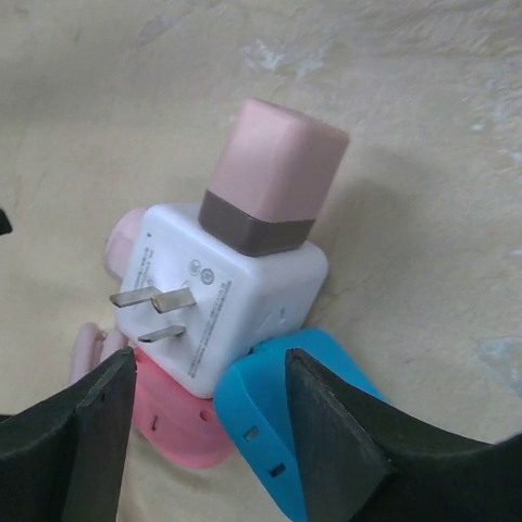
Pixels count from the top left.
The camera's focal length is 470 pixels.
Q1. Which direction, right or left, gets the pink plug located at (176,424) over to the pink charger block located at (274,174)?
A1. right

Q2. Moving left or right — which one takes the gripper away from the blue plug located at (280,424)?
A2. left

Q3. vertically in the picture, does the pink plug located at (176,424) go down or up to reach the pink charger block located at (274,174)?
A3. up

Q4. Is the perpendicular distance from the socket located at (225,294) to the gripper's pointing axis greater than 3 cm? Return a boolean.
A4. false

